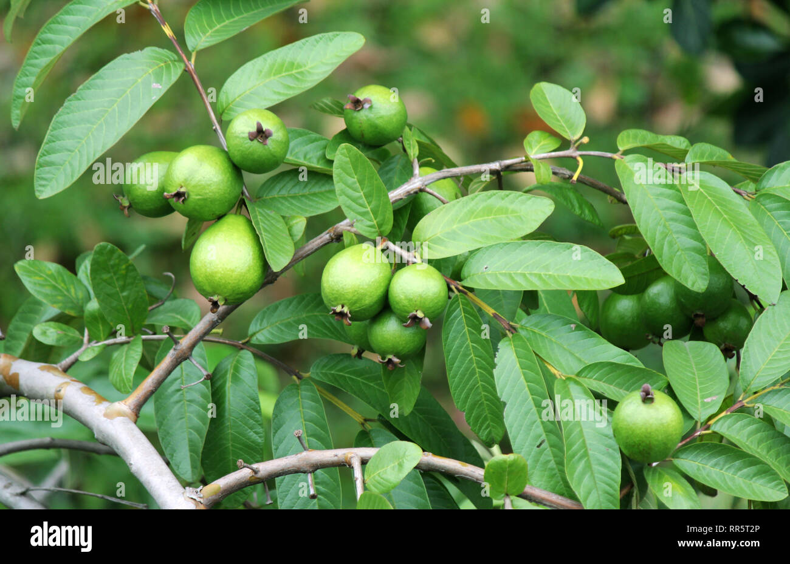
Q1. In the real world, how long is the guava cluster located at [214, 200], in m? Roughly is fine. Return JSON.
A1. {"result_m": 0.10}

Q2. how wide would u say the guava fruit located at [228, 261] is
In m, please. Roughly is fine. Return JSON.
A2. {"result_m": 0.04}

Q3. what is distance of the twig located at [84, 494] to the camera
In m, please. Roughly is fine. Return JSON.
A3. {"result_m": 0.65}

